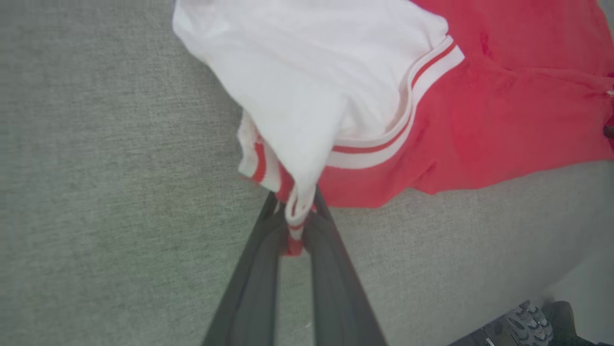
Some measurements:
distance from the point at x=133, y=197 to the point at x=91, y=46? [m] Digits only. 0.078
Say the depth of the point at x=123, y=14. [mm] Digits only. 117
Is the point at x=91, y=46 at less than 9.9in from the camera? yes
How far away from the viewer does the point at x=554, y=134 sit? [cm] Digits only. 18.6
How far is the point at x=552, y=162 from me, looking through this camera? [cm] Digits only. 18.6
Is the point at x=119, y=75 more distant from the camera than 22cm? no
